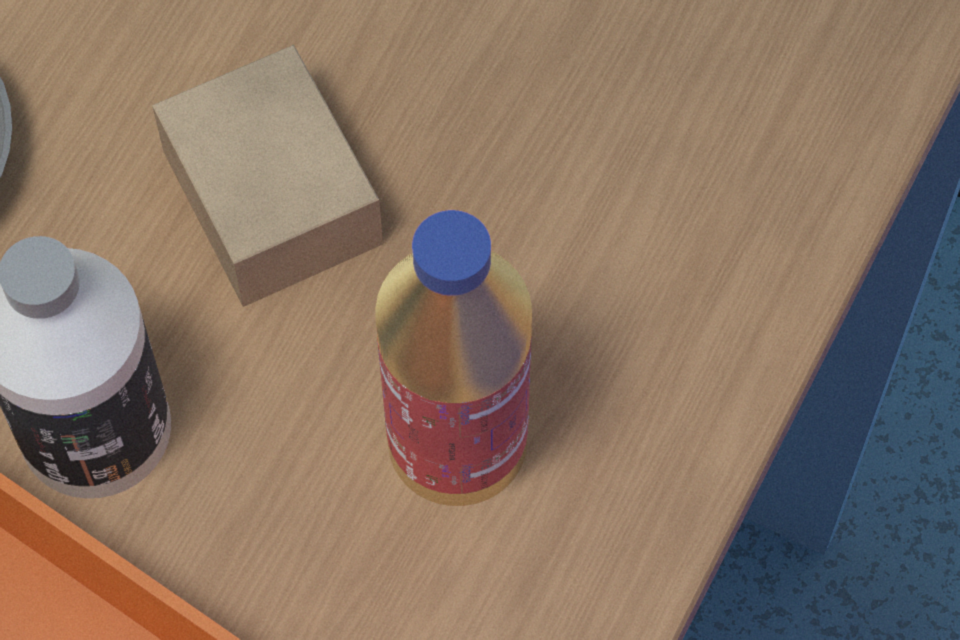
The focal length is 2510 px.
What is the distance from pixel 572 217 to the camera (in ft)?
3.859

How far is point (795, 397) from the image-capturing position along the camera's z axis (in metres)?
1.138

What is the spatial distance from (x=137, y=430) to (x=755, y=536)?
0.959 m

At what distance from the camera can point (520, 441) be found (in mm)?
1091

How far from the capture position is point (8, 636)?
3.568 ft

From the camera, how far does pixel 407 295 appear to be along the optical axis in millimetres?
978

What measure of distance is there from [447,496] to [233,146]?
0.616 ft

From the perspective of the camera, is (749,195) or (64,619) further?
(749,195)

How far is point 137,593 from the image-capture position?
1.038 meters

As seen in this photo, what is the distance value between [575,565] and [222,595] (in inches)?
6.11

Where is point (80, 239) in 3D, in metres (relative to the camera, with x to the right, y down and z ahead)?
(-0.187, -0.038, 1.172)

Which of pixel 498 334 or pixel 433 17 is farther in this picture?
pixel 433 17

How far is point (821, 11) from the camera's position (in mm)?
1224

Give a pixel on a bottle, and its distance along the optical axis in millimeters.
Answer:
(455, 363), 985 millimeters

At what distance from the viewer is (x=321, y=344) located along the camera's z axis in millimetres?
1149

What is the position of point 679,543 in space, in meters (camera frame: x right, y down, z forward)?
(0.088, 0.099, 1.108)

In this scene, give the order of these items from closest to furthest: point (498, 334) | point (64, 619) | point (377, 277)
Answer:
point (498, 334) → point (64, 619) → point (377, 277)

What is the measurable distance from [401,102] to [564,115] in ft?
0.257
